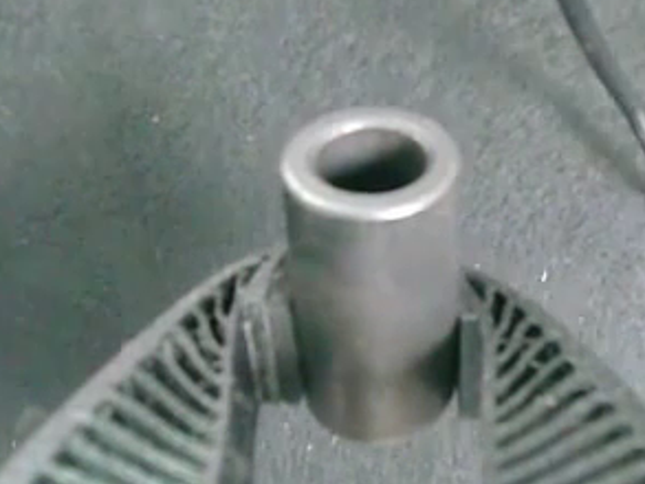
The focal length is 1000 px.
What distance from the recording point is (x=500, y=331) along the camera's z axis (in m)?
0.12

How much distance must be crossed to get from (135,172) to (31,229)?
0.92 inches

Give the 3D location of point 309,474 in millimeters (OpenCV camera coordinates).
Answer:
(-2, 44, 198)

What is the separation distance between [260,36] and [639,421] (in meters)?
0.13

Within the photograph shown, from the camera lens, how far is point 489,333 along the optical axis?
0.12 m

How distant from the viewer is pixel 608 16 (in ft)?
0.64

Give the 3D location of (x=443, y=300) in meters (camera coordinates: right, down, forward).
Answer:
(0.014, 0.007, 0.116)

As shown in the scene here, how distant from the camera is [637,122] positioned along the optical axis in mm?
192

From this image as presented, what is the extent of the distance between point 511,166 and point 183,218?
0.217 feet

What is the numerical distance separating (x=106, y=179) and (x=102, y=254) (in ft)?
0.05

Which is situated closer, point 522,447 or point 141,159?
point 522,447

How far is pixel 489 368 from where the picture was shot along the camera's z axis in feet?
0.36

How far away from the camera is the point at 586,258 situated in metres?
0.19

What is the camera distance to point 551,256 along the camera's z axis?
0.19 metres

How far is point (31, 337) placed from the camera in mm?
205

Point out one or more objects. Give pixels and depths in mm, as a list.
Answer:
- dark grey sleeve (370, 251): 107 mm
